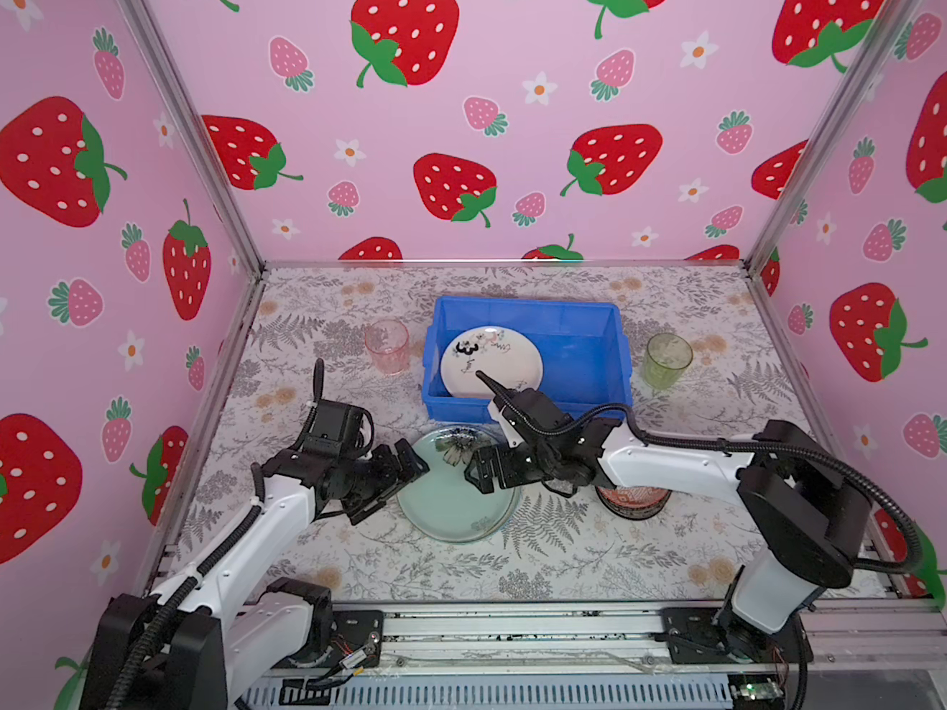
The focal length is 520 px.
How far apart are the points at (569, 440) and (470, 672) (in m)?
0.366
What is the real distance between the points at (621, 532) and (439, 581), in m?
0.301
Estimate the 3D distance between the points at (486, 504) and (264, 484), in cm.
39.2
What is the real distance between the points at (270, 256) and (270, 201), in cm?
16.8
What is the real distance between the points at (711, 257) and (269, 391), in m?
1.053
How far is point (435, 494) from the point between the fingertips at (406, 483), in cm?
5.3
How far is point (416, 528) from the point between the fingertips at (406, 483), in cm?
7.2
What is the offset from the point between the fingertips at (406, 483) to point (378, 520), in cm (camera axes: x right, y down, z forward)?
-4.9, 6.6, 1.6
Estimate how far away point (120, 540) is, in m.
0.807
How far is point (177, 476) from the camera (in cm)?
96.2
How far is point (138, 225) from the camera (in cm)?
84.9
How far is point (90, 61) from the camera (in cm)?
75.5
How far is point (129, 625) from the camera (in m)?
0.410
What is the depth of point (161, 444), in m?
0.922
